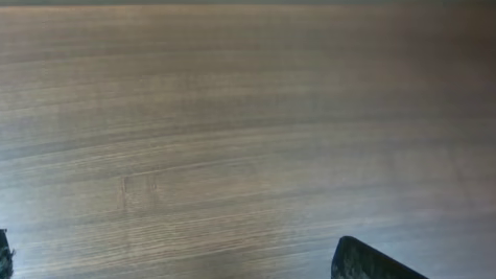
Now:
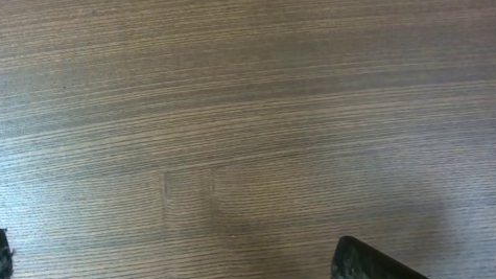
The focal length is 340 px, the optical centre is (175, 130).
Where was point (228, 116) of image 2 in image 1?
[163, 144]
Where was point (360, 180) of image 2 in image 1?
[244, 180]
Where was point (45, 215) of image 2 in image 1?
[45, 206]
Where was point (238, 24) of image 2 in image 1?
[169, 91]
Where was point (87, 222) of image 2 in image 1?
[74, 209]
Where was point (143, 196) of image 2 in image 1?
[111, 192]
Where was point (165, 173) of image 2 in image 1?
[125, 178]
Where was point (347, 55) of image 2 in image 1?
[234, 110]
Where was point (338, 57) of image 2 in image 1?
[229, 111]
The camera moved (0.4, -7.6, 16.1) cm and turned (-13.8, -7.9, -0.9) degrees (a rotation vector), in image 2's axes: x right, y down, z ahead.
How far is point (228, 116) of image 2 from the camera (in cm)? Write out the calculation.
Same point in image 1: (163, 144)
Lens distortion: small
With the camera's turn undone = (163, 144) rotated by (13.8, 7.9, 0.9) degrees = (211, 61)
Disparity in y = 61 - 116 = -55 px
Pixels from centre = 61 - 130 = -69 px
Depth = (focal length * move down - pixels from centre * move ahead) / disparity = (340 * (-7.6) - (-69) * 16.1) / (-55) = (-2584 - (-1110.9)) / (-55) = -1473.1 / (-55) = 26.8 cm
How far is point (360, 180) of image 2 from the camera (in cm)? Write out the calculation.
Same point in image 1: (244, 180)
Lens distortion: small
With the camera's turn undone = (244, 180) rotated by (13.8, 7.9, 0.9) degrees = (294, 99)
Disparity in y = 99 - 180 = -81 px
Pixels from centre = 99 - 130 = -31 px
Depth = (focal length * move down - pixels from centre * move ahead) / disparity = (340 * (-7.6) - (-31) * 16.1) / (-81) = (-2584 - (-499.1)) / (-81) = -2084.9 / (-81) = 25.7 cm
